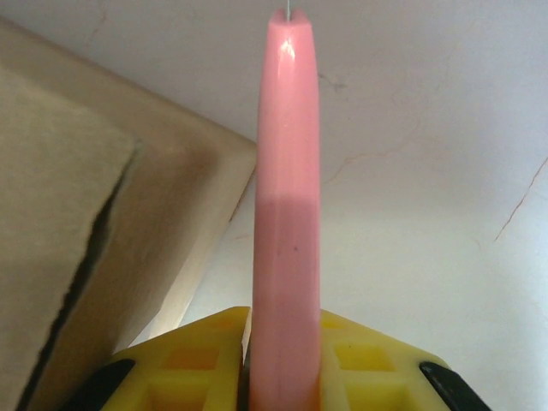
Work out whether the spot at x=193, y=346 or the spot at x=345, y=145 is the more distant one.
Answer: spot at x=345, y=145
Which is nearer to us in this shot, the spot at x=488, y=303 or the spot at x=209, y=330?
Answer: spot at x=209, y=330
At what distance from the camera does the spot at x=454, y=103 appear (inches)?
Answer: 7.6
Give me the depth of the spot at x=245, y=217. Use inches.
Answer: 8.1
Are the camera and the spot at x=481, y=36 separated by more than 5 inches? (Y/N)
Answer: Y.
